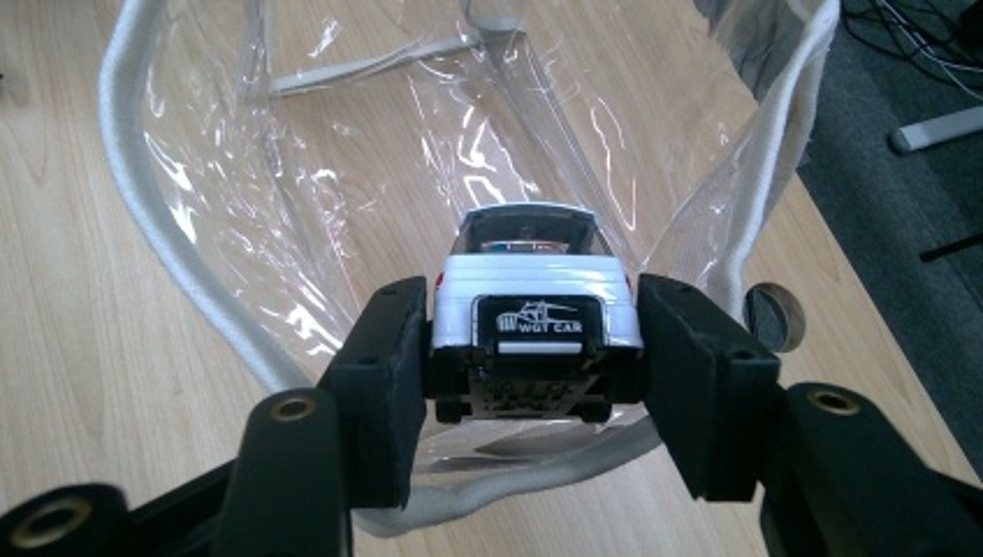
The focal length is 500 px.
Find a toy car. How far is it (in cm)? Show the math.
Pixel: (534, 335)
Endpoints: (434, 313), (636, 313)
Size in the image = 636 - 434 = 202 px
Real size ~ 3.7 cm
Distance = focal length * real size / size in the image = 500 * 3.7 / 202 = 9.2 cm
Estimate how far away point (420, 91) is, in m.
0.33
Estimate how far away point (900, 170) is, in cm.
129.8
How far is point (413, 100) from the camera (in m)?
0.33
